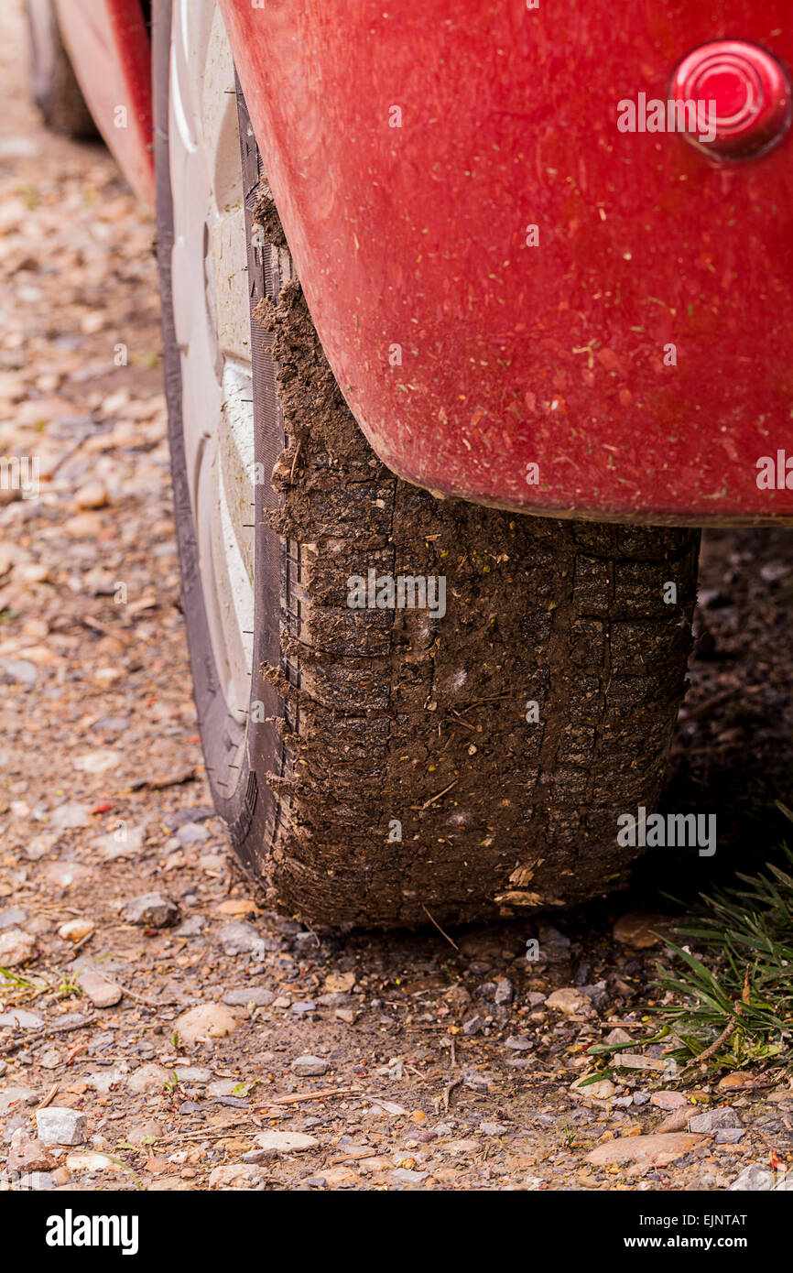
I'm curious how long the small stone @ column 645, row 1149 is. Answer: roughly 2.0 inches
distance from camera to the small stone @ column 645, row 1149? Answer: roughly 33.8 inches
